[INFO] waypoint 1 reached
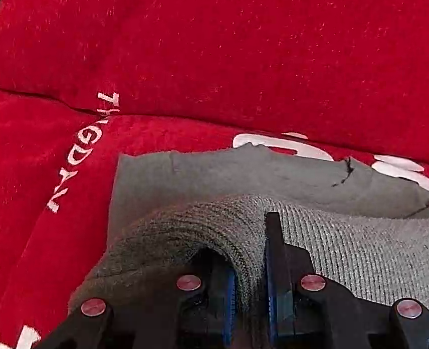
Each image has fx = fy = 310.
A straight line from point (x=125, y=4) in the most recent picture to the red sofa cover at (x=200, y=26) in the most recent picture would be nine centimetres long.
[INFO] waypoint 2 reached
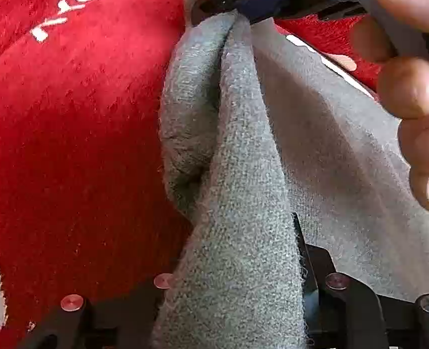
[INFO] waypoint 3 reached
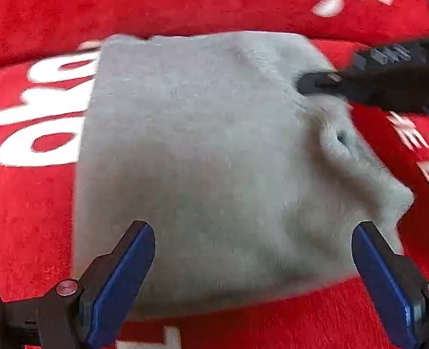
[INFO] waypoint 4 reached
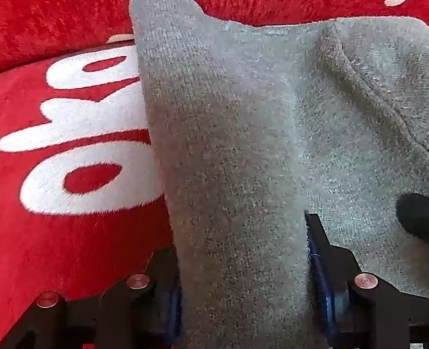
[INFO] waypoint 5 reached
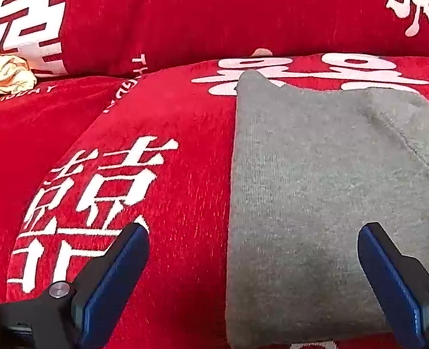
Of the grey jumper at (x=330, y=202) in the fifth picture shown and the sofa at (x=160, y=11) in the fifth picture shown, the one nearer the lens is the grey jumper.
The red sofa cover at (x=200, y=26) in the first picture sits thirty centimetres from the camera.
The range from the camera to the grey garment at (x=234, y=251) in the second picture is eight centimetres.
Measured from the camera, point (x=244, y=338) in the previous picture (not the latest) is eight centimetres away.
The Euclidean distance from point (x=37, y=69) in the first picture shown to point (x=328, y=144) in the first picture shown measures forty centimetres.
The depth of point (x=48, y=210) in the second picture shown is twelve centimetres.
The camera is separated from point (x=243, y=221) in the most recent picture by twenty-one centimetres.
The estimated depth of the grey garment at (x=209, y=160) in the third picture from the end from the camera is twenty-one centimetres.
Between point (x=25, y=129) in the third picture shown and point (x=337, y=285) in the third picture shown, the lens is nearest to point (x=337, y=285) in the third picture shown.
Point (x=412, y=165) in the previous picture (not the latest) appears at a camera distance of twelve centimetres.
